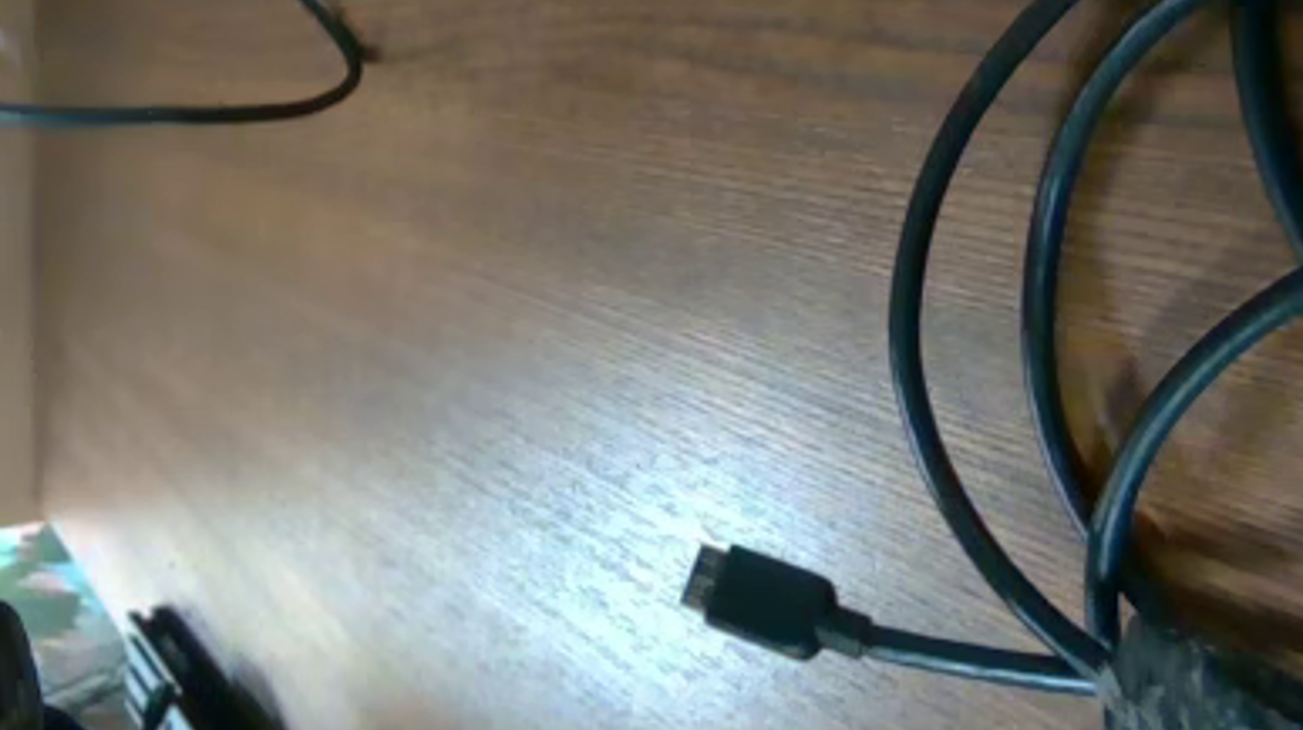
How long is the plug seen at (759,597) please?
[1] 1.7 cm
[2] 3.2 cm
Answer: [2] 3.2 cm
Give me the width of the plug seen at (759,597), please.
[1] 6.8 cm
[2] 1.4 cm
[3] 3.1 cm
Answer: [2] 1.4 cm
